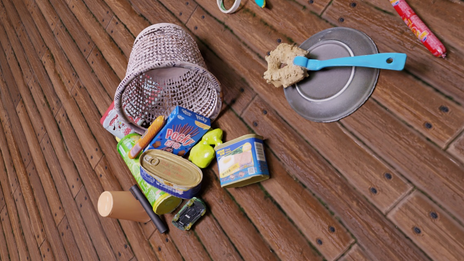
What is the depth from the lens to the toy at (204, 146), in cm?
82.7
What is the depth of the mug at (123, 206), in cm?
90.3
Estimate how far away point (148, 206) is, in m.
0.871
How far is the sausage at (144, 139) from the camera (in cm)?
83.7
